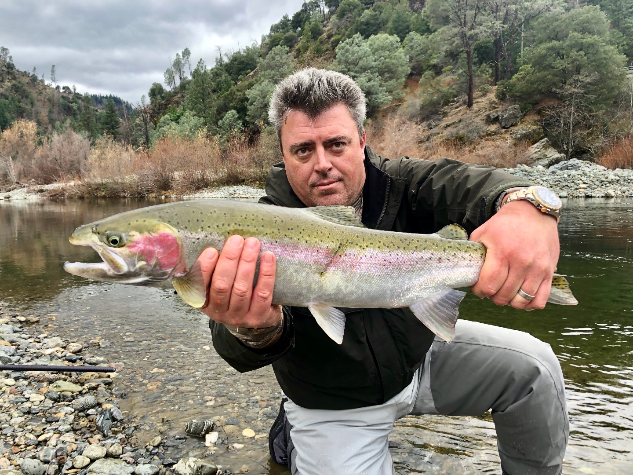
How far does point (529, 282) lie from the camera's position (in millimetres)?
2080

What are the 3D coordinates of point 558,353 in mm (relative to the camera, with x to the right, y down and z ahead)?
(2643, 1265, 4488)

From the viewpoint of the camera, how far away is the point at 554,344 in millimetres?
4707

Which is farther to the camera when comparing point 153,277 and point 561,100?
point 561,100

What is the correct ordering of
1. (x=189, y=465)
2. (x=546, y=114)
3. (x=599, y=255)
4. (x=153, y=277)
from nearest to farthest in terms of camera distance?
(x=153, y=277) → (x=189, y=465) → (x=599, y=255) → (x=546, y=114)

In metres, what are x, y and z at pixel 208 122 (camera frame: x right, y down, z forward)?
(-13.66, -14.60, 52.00)

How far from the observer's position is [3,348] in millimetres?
4605

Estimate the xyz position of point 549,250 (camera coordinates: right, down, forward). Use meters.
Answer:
(1.20, 0.07, 2.12)

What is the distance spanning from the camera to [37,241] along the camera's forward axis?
40.2 ft

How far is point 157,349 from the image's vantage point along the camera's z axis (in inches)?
189

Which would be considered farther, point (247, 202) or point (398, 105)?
point (398, 105)

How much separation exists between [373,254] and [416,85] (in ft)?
184

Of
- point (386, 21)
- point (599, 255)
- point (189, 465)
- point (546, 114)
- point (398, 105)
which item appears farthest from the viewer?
point (386, 21)

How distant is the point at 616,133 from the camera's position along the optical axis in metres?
30.5

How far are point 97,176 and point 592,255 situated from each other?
111 ft

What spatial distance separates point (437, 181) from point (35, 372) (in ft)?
13.8

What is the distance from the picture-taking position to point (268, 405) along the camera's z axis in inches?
142

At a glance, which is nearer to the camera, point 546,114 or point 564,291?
point 564,291

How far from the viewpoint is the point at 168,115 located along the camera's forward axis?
63.7 metres

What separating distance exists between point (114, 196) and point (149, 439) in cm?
3399

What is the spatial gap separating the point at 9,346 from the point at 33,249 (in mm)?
7595

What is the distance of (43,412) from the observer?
11.0 ft

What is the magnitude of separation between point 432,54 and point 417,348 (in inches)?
2224
